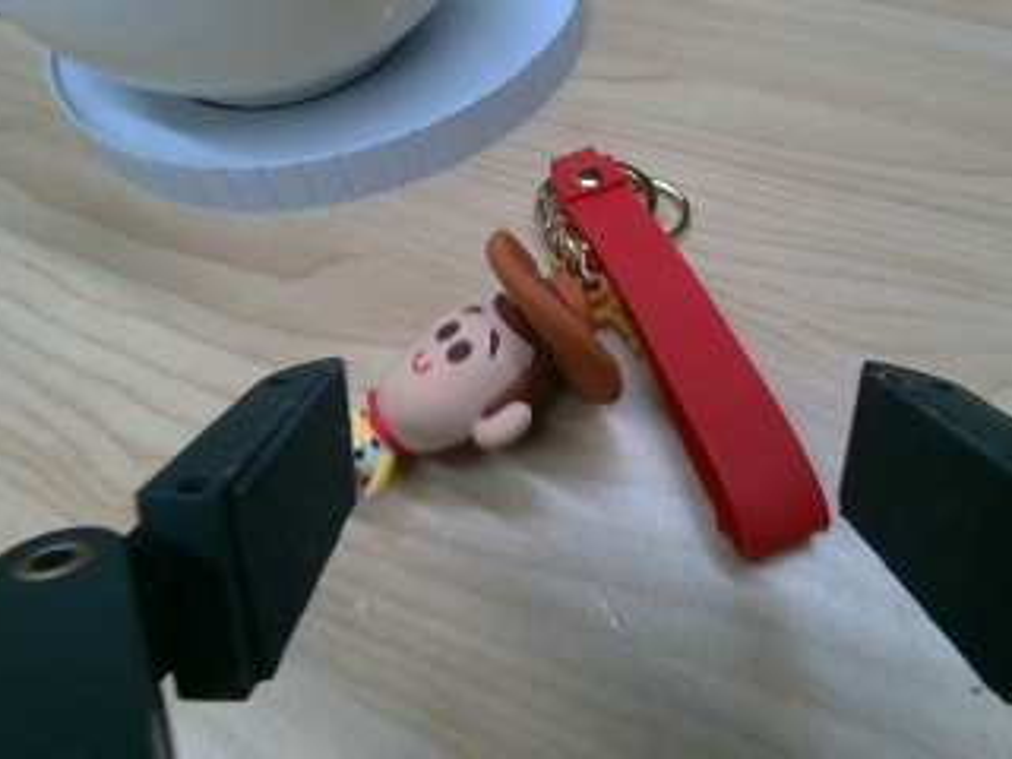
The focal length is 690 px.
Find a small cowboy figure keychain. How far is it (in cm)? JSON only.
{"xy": [453, 400], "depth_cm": 12.5}
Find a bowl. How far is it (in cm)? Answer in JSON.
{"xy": [248, 55], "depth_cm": 14.9}
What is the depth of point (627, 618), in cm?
12.3
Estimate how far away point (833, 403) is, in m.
0.143
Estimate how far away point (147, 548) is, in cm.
6.5
